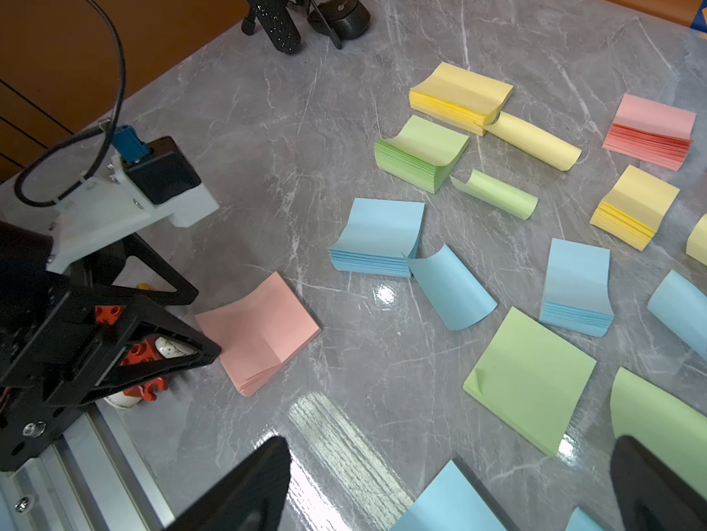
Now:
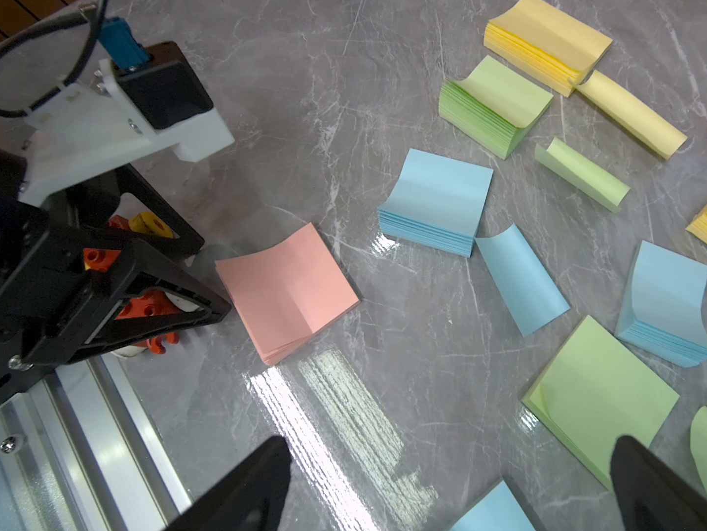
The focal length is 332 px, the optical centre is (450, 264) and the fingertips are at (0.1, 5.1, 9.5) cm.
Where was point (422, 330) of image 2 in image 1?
[375, 345]
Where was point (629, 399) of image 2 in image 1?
[554, 372]
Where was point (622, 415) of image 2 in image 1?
[550, 387]
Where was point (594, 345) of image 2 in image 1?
[521, 332]
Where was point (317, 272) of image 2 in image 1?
[283, 311]
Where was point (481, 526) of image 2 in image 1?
[435, 504]
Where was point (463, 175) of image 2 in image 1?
[400, 212]
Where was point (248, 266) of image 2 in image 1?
[225, 315]
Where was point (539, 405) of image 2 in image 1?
[473, 388]
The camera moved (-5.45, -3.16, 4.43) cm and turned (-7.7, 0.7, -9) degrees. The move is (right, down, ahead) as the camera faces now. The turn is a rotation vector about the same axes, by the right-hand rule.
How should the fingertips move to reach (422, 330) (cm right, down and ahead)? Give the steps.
Same point in image 1: (375, 345)
Lens distortion: small
Without the rotation = (375, 345) rotated by (7.7, -0.7, 9) degrees = (364, 287)
Shift in x = 364 - 422 = -58 px
Pixels from centre = 364 - 450 = -86 px
Depth = (focal length * move right - pixels from centre * move ahead) / shift = (332 * (-5.45) - (-86) * 4.43) / (-58) = (-1809.4 - (-380.98)) / (-58) = -1428.42 / (-58) = 24.6 cm
Right of the camera: about -2.1 cm
Down from the camera: about 4.6 cm
Offset = (right, down, depth) - fingertips = (-2.1, 4.6, 24.6) - (0.1, 5.1, 9.5) = (-2.2, -0.5, 15.1) cm
Would closing now pinch that exact spot? no
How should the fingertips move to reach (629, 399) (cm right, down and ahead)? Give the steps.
Same point in image 1: (554, 372)
Lens distortion: small
Without the rotation = (554, 372) rotated by (7.7, -0.7, 9) degrees = (532, 338)
Shift in x = 532 - 629 = -97 px
Pixels from centre = 532 - 450 = 82 px
Depth = (focal length * move right - pixels from centre * move ahead) / shift = (332 * (-5.45) - 82 * 4.43) / (-97) = (-1809.4 - 363.26) / (-97) = -2172.66 / (-97) = 22.4 cm
Right of the camera: about 12.1 cm
Down from the camera: about 8.5 cm
Offset = (right, down, depth) - fingertips = (12.1, 8.5, 22.4) - (0.1, 5.1, 9.5) = (12.0, 3.4, 12.9) cm
Would closing now pinch that exact spot? no
